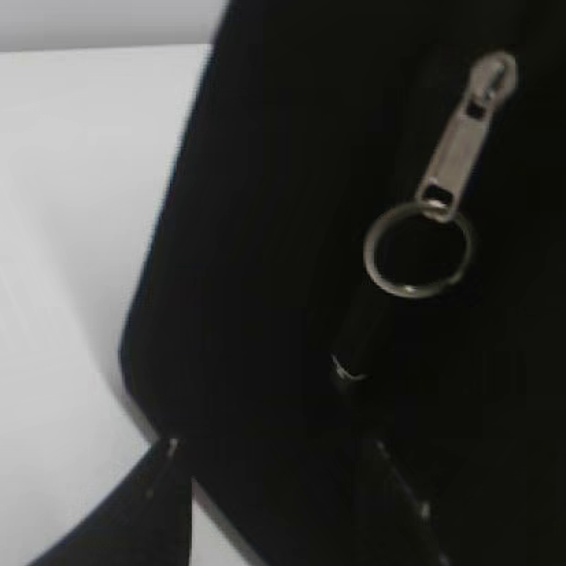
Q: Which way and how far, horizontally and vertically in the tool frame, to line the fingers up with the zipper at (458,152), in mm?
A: right by 37, then up by 53
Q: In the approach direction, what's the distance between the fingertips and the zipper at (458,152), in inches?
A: 1.4
